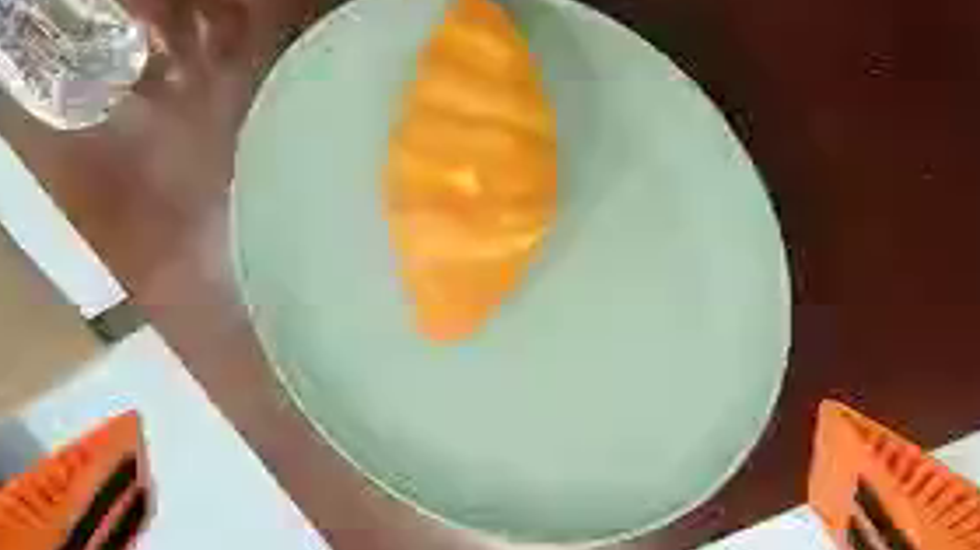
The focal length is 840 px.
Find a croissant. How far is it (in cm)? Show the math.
Location: (470, 183)
Endpoints: (386, 166), (554, 166)
Apparent size = 554 − 386 = 168 px
Physical size ≈ 6.5 cm
Depth = focal length × physical size / apparent size = 840 × 6.5 / 168 = 32.5 cm
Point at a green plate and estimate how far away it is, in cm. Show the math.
Location: (610, 394)
Endpoints: (294, 44), (727, 478)
Apparent size = √((727 − 294)² + (478 − 44)²) = 613 px
Physical size ≈ 25.9 cm
Depth = focal length × physical size / apparent size = 840 × 25.9 / 613 = 35.5 cm
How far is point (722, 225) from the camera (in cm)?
31.8
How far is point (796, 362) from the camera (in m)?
0.334
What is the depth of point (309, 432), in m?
0.466
